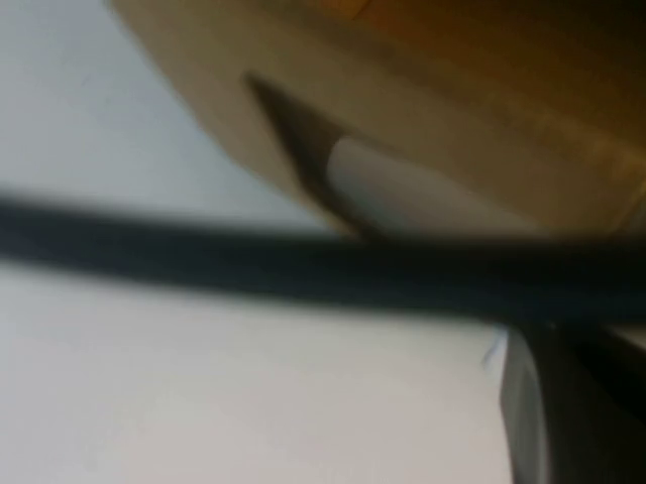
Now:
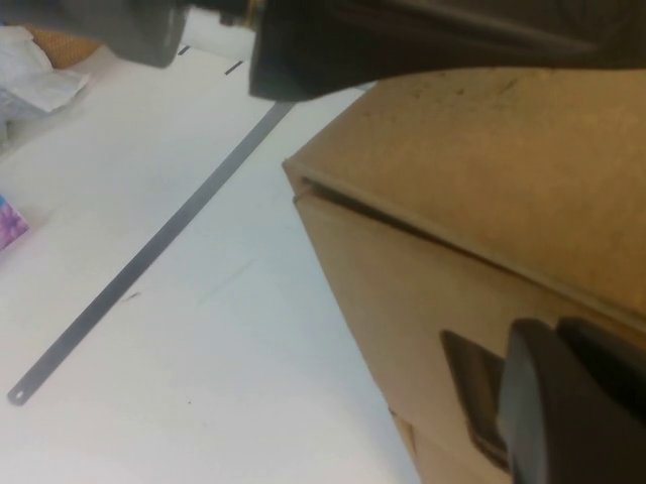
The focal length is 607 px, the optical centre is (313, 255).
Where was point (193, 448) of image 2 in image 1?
[104, 131]
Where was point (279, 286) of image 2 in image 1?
out of view
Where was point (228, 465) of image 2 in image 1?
[145, 146]
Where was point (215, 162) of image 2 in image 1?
out of view
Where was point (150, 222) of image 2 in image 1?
out of view
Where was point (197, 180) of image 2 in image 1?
out of view
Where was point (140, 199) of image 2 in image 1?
out of view
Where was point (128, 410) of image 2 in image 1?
[24, 96]
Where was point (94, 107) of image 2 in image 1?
out of view
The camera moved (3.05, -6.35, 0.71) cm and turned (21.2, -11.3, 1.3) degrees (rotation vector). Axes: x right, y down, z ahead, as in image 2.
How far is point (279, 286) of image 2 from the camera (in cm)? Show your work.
Same point in image 1: out of view, so can't triangulate
Depth by eye ≈ 56.5 cm
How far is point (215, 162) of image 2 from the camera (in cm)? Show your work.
Same point in image 1: out of view, so can't triangulate
Depth by eye ≈ 74.5 cm
